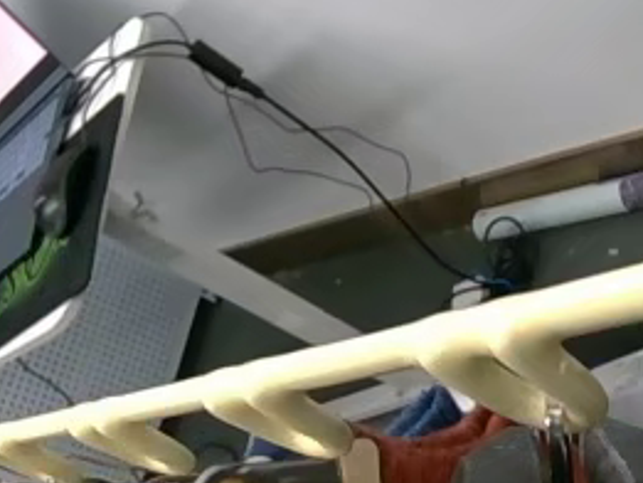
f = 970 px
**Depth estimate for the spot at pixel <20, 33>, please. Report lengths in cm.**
120.5cm from the camera.

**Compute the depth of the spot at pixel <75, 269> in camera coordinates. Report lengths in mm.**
990mm.

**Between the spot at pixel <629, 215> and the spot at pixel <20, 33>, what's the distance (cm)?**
About 78.8cm apart.

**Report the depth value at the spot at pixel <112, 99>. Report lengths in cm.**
Close to 109.9cm.

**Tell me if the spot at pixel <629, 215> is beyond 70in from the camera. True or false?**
False.

